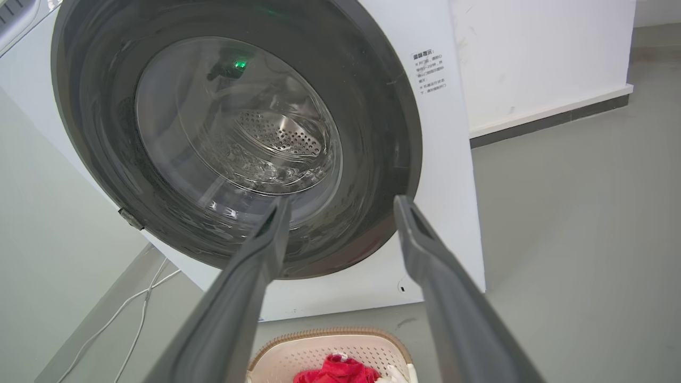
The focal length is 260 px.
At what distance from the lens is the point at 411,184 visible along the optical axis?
1.068 ft

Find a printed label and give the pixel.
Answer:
(430, 72)

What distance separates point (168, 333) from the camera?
31.17 inches
